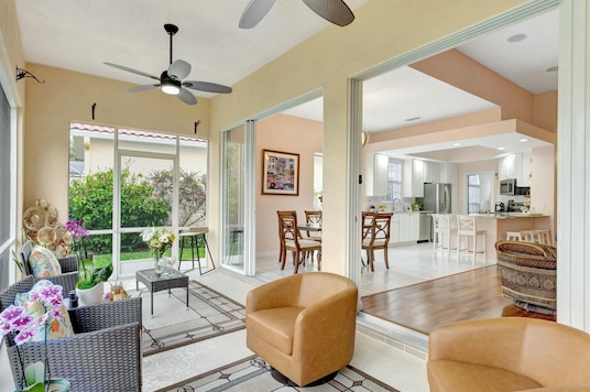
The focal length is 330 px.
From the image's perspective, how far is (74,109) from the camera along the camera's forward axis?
500 centimetres

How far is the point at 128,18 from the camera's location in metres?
3.57

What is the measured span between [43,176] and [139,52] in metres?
2.21

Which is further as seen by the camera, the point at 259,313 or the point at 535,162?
the point at 535,162

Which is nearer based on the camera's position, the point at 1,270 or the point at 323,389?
the point at 323,389

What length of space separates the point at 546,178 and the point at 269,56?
565 centimetres

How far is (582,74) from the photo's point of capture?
1.79 meters

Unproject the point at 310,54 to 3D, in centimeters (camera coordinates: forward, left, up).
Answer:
(383, -20, 164)

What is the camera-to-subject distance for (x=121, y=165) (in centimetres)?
548

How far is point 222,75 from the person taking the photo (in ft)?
16.9

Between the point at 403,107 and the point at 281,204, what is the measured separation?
3.11 meters

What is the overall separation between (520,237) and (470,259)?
1111mm

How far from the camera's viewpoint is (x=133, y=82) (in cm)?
542

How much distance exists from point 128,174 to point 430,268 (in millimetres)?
5306

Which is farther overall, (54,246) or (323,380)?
(54,246)

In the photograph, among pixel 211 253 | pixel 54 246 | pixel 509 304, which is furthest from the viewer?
pixel 211 253

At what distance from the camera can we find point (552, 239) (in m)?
5.81

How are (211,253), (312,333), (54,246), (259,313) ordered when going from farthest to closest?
(211,253), (54,246), (259,313), (312,333)

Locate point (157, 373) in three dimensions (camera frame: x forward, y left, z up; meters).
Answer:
(2.40, 0.97, -1.27)

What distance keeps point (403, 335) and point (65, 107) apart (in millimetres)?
5337

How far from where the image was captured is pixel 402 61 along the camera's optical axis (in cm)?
286

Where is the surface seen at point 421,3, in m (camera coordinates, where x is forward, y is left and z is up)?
(2.65, -1.03, 1.57)

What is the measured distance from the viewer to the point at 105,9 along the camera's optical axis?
11.2ft
